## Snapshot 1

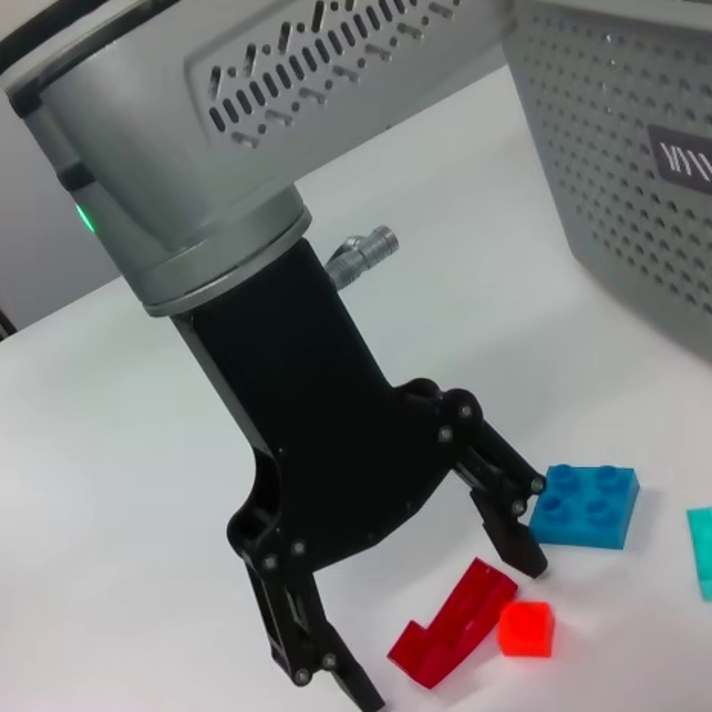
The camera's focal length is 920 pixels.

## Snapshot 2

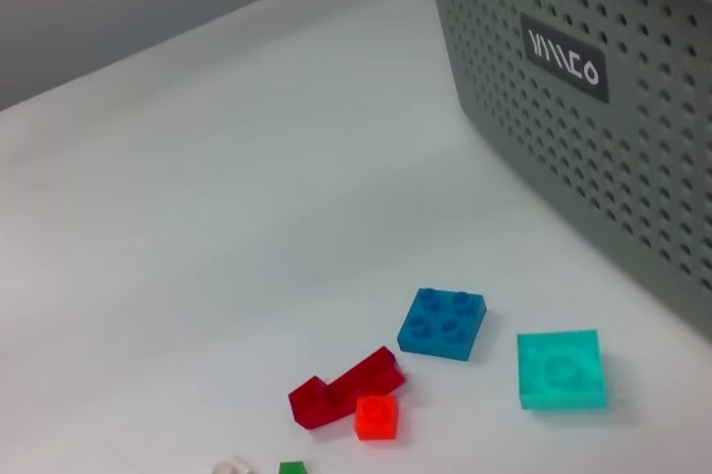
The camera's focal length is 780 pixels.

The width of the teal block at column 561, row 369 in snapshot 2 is 3 cm.
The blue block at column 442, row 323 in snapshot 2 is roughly 3 cm across.
